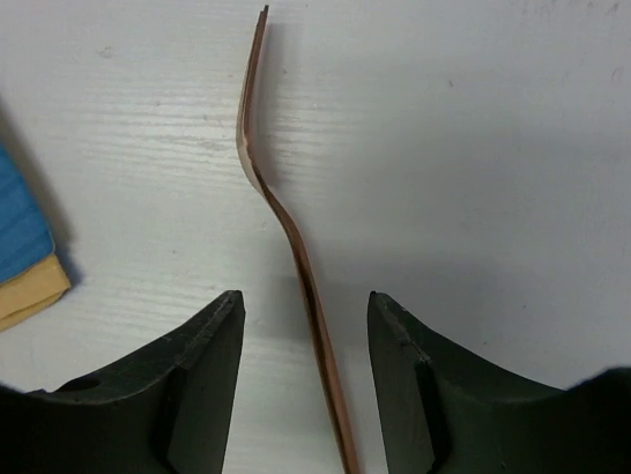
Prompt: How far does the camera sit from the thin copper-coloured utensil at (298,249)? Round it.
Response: about 17cm

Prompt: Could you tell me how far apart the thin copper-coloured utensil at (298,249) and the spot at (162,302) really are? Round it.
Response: about 6cm

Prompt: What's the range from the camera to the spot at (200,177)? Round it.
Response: about 17cm

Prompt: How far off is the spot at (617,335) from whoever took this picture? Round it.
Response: about 17cm

